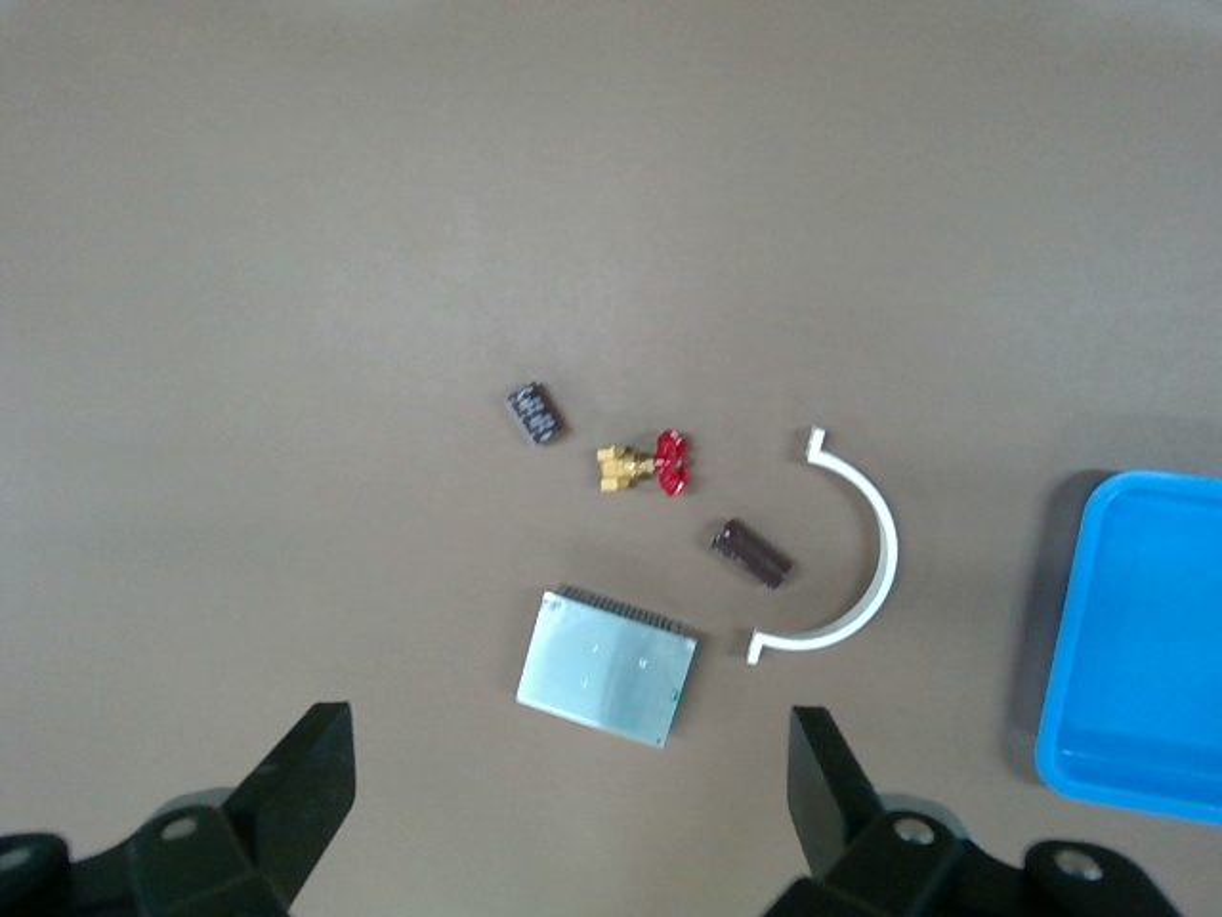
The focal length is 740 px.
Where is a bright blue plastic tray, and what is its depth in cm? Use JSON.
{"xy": [1131, 726], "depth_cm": 59.0}
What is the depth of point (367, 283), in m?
0.633
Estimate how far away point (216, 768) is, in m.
0.710
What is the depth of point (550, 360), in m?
0.620
